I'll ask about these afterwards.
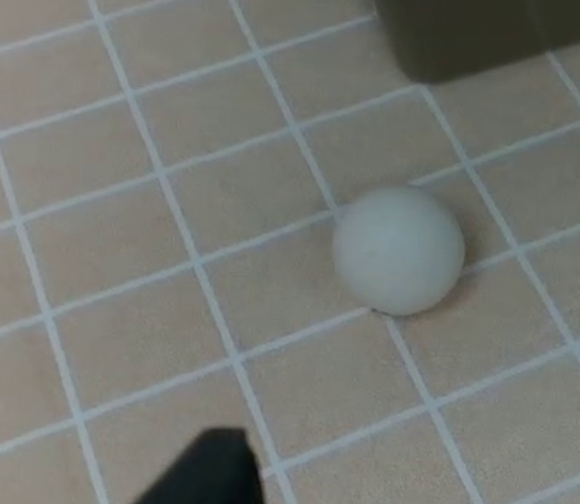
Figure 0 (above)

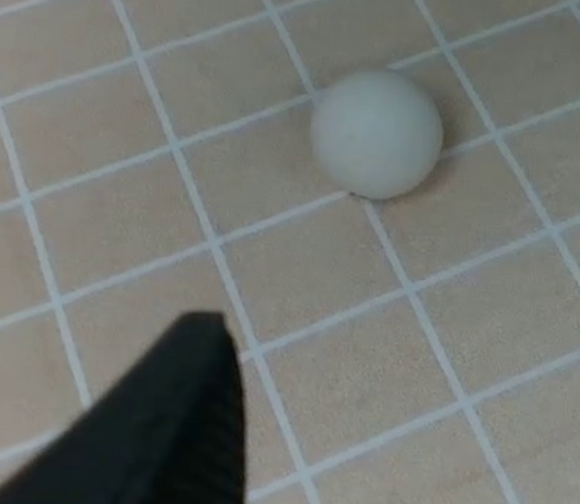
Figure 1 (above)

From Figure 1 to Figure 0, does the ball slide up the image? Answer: no
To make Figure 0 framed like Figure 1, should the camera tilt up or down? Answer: down
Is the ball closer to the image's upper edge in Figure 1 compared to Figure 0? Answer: yes
